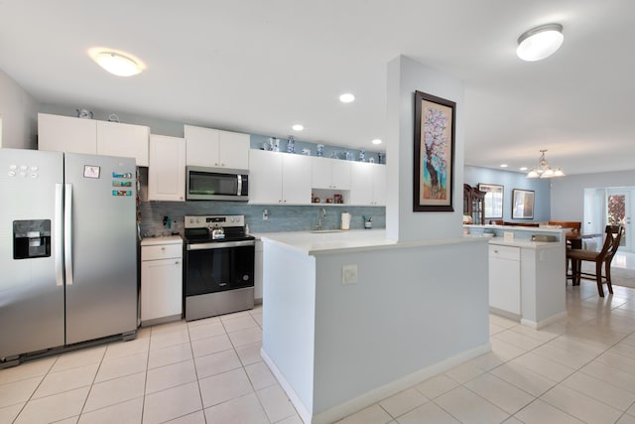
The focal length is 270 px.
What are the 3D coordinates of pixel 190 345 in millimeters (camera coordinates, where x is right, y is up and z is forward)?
(-1231, -1293, 2650)

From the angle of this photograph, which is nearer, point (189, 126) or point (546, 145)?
point (189, 126)

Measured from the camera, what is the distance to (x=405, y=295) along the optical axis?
6.56 ft

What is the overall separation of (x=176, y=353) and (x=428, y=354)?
7.16 ft

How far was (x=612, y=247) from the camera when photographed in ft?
14.3

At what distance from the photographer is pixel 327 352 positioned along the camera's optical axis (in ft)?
5.51

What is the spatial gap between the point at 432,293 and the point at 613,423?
3.95 feet

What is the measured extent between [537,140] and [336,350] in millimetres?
4828

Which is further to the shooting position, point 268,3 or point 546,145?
point 546,145

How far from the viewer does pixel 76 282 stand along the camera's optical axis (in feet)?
8.00

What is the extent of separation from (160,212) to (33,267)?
140 cm

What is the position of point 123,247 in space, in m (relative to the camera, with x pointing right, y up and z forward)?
(-1.87, -0.35, 2.63)

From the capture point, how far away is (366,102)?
2.95 m

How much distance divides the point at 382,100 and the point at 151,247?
2.99 metres

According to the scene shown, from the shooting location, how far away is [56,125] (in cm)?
280

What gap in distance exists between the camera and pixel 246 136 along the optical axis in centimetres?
378

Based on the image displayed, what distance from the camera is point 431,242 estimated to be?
211 cm

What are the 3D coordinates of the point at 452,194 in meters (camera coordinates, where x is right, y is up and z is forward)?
(1.16, 0.15, 2.34)

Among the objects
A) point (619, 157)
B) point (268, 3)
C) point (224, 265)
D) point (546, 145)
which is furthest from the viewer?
point (619, 157)

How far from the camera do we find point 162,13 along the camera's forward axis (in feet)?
5.34

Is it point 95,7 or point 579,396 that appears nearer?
point 95,7

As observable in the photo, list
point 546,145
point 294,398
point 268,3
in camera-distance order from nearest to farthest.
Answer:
point 268,3, point 294,398, point 546,145

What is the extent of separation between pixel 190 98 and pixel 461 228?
9.72 feet
